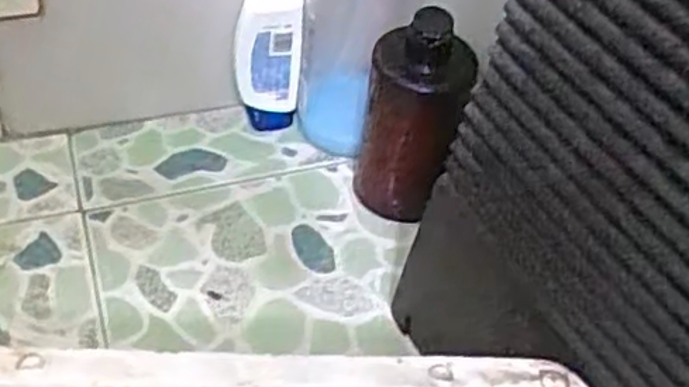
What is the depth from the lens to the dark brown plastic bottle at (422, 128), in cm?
62.3
